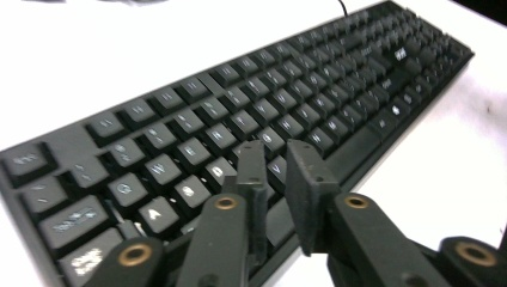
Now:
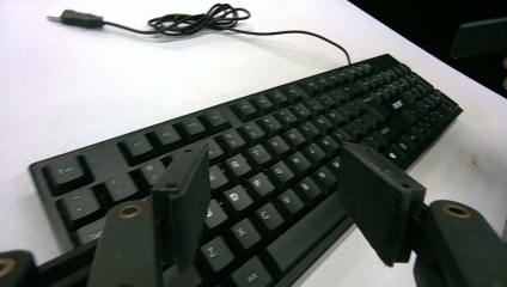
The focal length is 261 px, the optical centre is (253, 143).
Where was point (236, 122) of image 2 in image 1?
[217, 90]
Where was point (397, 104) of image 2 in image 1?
[400, 52]
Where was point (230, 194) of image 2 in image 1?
[212, 168]
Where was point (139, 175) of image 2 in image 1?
[110, 157]
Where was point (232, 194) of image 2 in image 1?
[215, 168]
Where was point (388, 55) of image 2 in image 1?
[389, 2]
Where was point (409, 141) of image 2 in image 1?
[414, 93]
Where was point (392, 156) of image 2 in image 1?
[395, 111]
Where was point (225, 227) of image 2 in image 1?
hidden
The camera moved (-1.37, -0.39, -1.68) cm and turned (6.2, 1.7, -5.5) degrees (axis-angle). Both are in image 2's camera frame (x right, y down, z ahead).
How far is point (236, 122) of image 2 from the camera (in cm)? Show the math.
Match in image 1: (217, 90)
Lens distortion: small
Without the rotation = (217, 90) rotated by (-6.2, -1.7, 5.5) degrees = (214, 115)
Parallax in x = 214 - 236 = -22 px
Pixels from centre = 214 - 253 = -39 px
Depth = (focal length × move right - pixels from centre × move ahead) / parallax = (261 × (-1.37) - (-39) × (-1.68)) / (-22) = (-357.57 - 65.52) / (-22) = -423.09 / (-22) = 19.2 cm
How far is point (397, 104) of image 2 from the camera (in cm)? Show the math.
Match in image 1: (400, 52)
Lens distortion: small
Without the rotation = (400, 52) rotated by (-6.2, -1.7, 5.5) degrees = (392, 97)
Parallax in y = 97 - 104 = -7 px, too small to triangulate
Depth ≈ 28.9 cm
